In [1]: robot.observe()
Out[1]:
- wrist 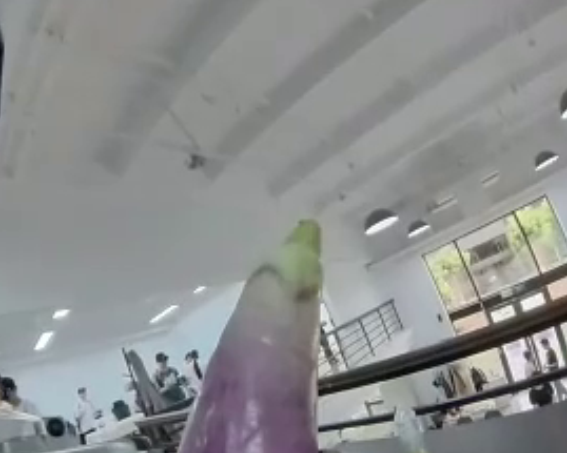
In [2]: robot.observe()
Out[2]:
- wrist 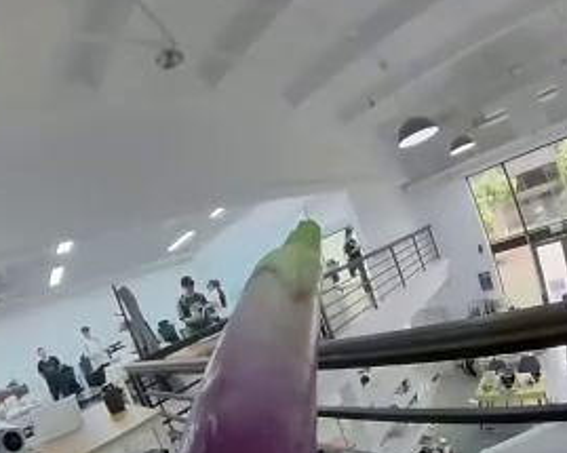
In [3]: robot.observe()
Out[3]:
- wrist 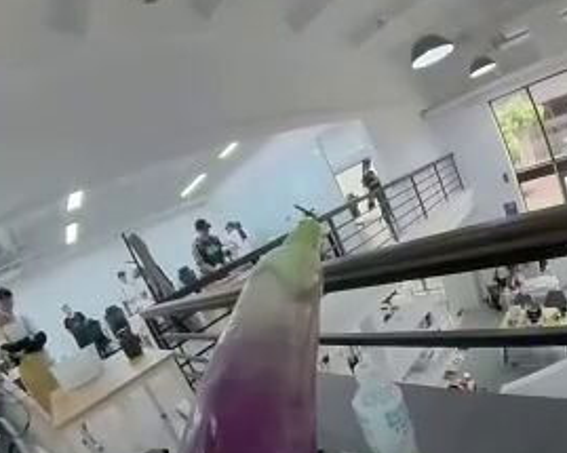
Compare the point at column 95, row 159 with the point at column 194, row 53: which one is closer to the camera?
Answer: The point at column 95, row 159.
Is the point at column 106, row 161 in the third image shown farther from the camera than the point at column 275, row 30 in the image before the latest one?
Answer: No.
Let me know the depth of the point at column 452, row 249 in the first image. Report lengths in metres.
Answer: About 7.30 metres.
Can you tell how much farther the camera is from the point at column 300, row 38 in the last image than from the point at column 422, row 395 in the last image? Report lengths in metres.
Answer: About 3.96 metres.
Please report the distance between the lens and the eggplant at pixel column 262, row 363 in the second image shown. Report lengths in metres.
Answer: About 0.09 metres.
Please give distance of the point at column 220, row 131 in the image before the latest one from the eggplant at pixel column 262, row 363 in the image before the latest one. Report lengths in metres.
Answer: About 4.02 metres.
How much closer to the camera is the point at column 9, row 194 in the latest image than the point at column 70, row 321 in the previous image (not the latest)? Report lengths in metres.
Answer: 3.51 metres.
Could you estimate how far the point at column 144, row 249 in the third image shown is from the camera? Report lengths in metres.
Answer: About 2.86 metres.
